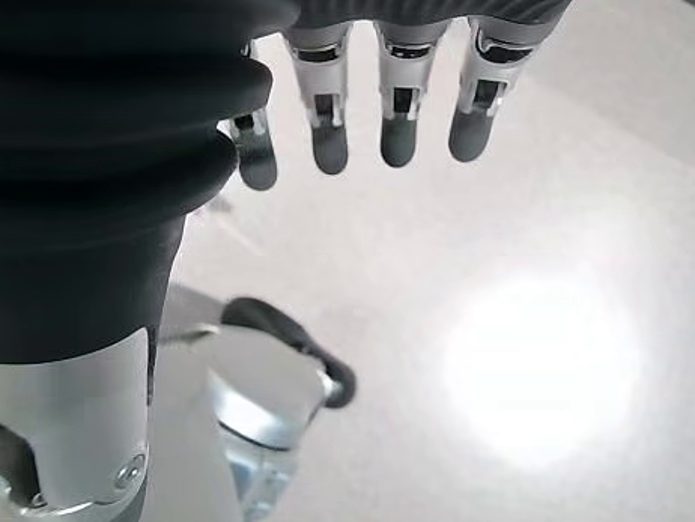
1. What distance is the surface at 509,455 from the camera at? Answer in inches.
22.1 inches
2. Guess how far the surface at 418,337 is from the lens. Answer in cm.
57.0 centimeters
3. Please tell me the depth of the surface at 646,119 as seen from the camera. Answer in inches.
21.5 inches
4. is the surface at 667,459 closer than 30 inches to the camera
yes
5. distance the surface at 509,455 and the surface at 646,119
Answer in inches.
17.3 inches
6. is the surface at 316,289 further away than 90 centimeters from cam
no
